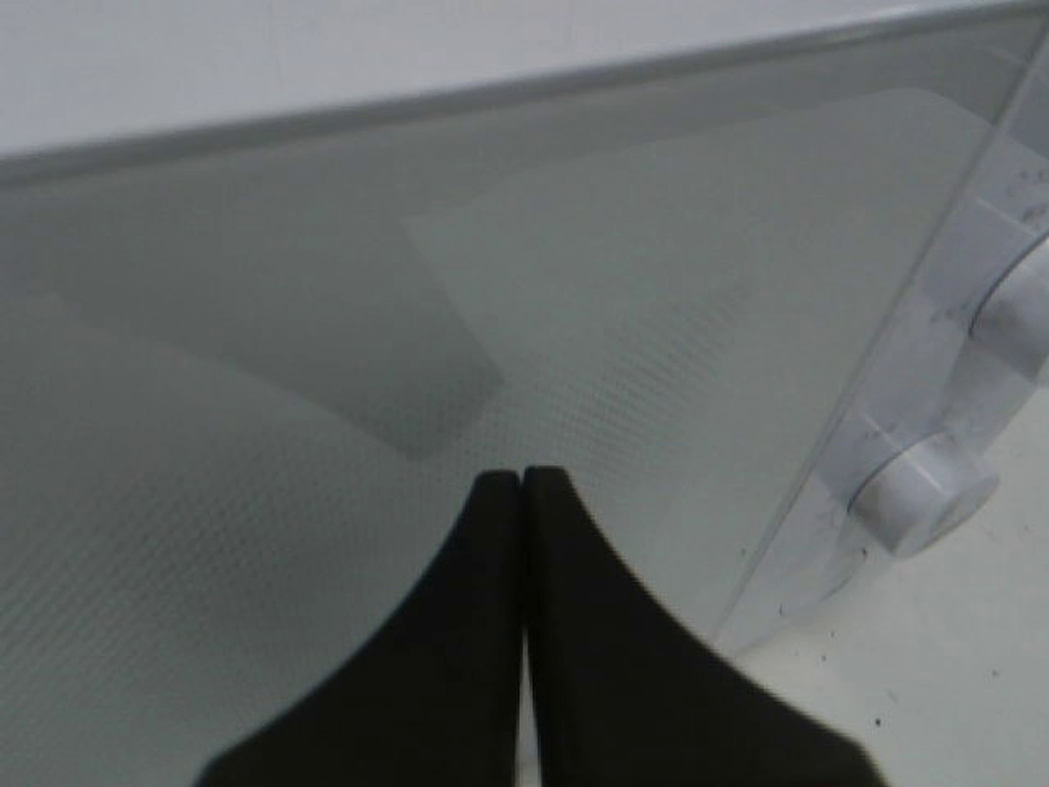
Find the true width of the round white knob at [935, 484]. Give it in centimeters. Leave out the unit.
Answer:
3
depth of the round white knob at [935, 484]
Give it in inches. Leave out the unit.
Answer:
8
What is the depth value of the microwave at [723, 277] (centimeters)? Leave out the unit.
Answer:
14
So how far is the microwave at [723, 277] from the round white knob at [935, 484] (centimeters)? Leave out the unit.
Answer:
12
